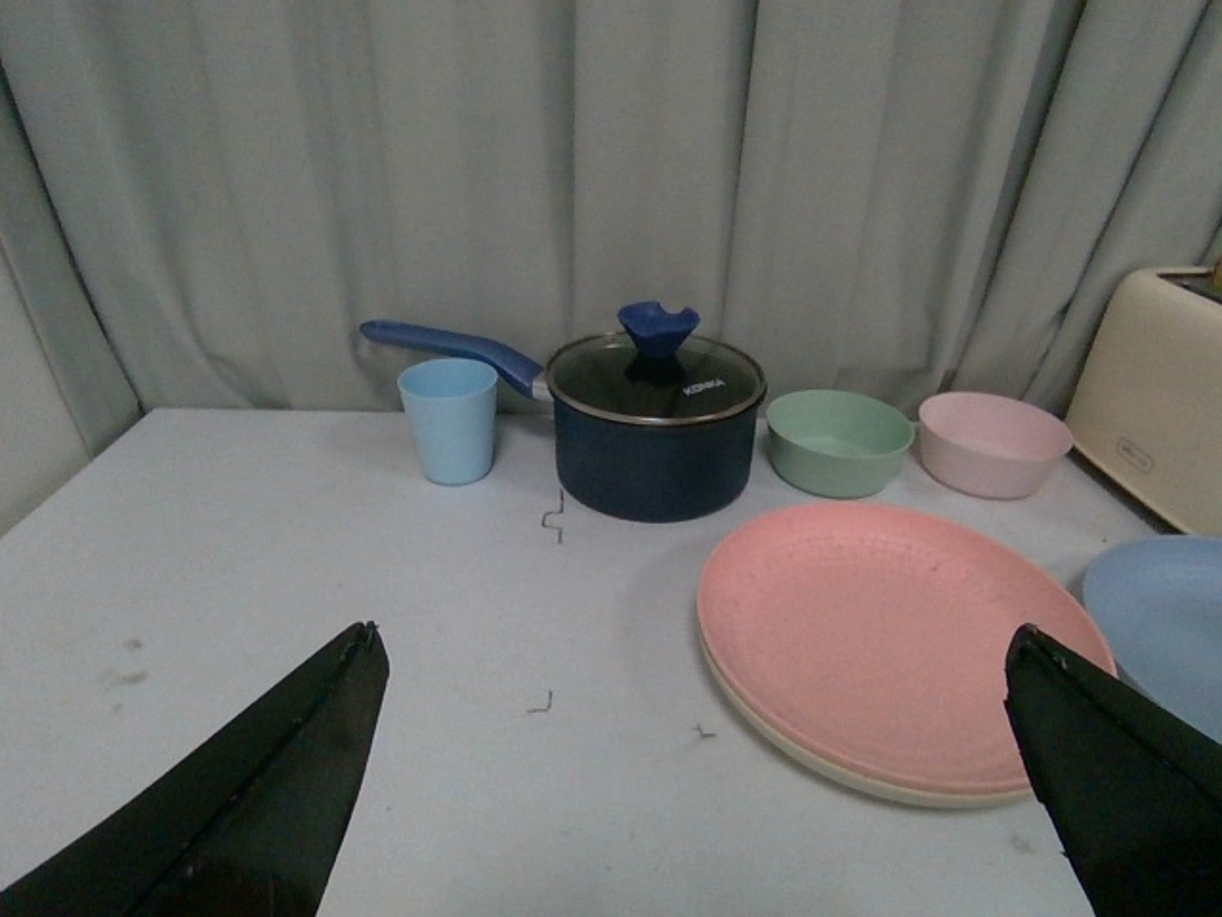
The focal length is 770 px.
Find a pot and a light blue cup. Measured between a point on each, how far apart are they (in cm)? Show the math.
Pot: at (684, 383), depth ~ 56.1 cm
Light blue cup: at (447, 392), depth ~ 61.9 cm
Difference in the image plane ~ 18.6 cm
Depth difference = 61.9 - 56.1 = 5.8 cm
Straight-line distance = sqrt(difference in the image plane**2 + depth difference**2) = sqrt(18.6**2 + 5.8**2) = 19.5 cm
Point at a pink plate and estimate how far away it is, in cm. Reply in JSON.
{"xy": [860, 621], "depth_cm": 46.9}
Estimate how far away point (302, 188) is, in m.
0.579
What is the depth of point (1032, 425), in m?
0.652
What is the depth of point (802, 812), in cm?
36.5
